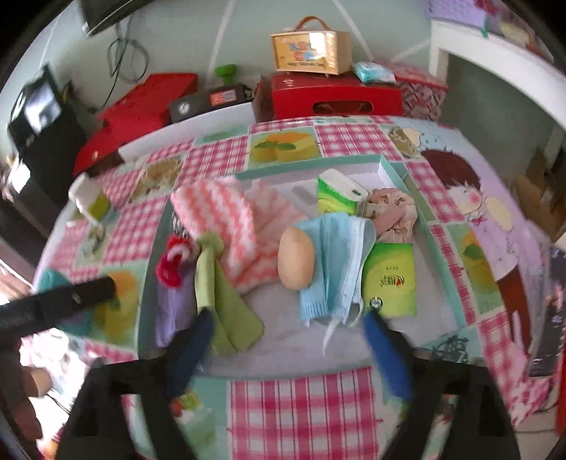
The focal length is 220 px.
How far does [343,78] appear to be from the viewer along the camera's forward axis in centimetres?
47.4

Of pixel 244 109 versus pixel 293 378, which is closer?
pixel 293 378

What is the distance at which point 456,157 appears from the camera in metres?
0.28

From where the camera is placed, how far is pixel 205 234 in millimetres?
199

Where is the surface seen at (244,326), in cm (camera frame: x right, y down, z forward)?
(-3.3, 8.1, 17.1)

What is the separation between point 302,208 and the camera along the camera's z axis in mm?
257

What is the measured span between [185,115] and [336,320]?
0.52m

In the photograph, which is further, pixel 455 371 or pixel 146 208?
pixel 146 208

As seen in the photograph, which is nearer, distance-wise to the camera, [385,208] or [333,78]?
[385,208]

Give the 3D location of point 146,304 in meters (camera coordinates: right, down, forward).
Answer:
(-0.140, 0.072, 0.182)

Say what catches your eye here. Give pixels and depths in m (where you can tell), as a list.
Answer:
- blue cloth [318,283]: 0.169 m
- box [390,169]: 0.246 m
- face mask [349,268]: 0.166 m
- gold case [310,51]

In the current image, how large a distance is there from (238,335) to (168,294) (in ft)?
0.27

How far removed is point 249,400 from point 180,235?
184 mm

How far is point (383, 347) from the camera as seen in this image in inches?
3.02

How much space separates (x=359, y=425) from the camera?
11.4 cm

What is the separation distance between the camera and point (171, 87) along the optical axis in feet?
1.60

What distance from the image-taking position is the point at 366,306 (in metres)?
0.16

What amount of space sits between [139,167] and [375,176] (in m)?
0.48
